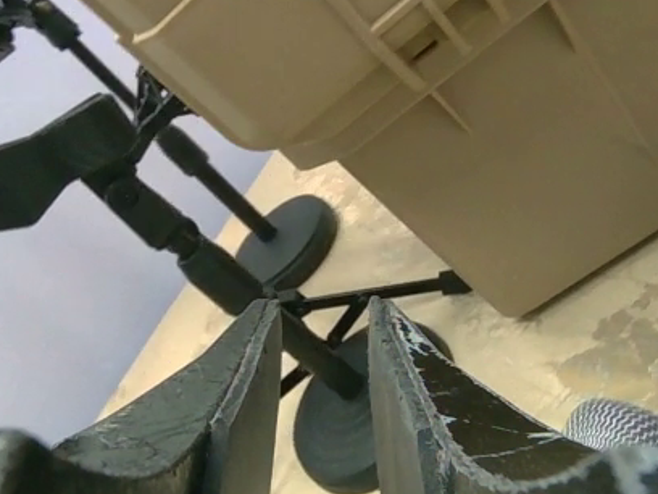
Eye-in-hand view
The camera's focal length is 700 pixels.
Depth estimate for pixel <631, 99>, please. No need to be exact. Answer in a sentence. Pixel <631, 99> lies at roughly 30 cm from the camera.
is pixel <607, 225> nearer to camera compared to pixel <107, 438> no
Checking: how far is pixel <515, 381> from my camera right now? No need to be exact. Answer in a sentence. Pixel <515, 381> has a depth from the camera of 36 cm.
